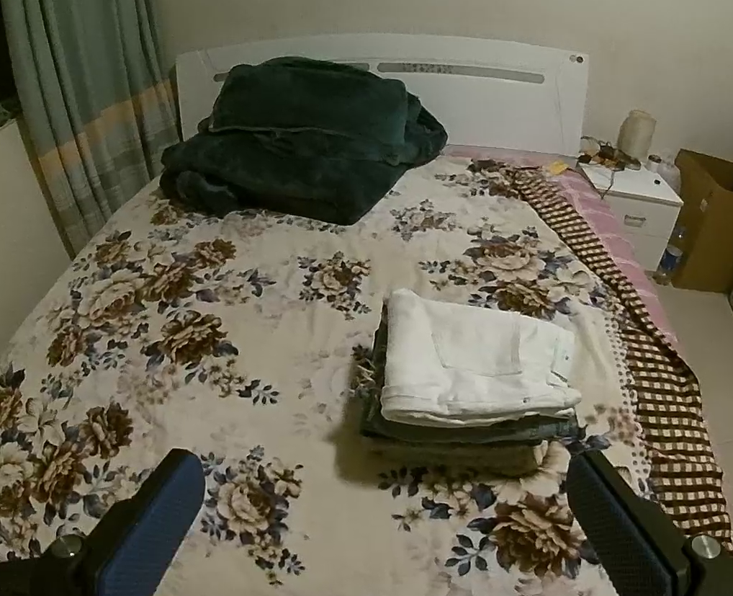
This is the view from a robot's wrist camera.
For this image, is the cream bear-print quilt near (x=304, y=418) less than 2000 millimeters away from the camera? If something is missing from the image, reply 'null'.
null
